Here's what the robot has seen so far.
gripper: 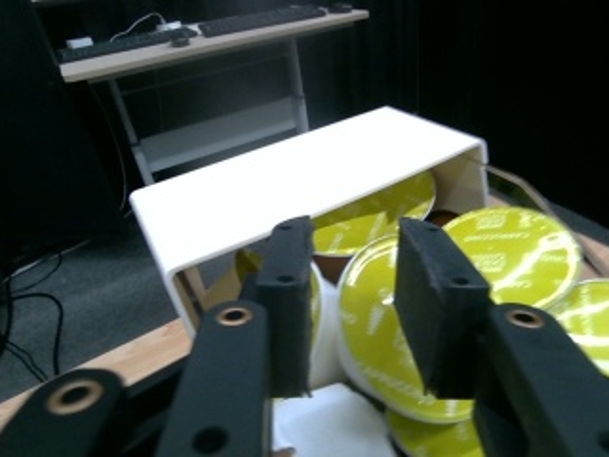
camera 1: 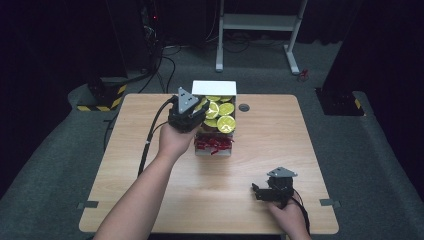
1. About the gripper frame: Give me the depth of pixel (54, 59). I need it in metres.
1.19
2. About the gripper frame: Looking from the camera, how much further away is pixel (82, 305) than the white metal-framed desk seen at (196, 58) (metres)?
0.21
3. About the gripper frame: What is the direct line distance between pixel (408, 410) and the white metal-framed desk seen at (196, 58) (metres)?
1.30
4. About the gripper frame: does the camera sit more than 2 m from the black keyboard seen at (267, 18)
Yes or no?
No
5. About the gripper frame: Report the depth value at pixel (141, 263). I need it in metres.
1.60
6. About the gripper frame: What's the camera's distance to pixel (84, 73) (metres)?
1.09
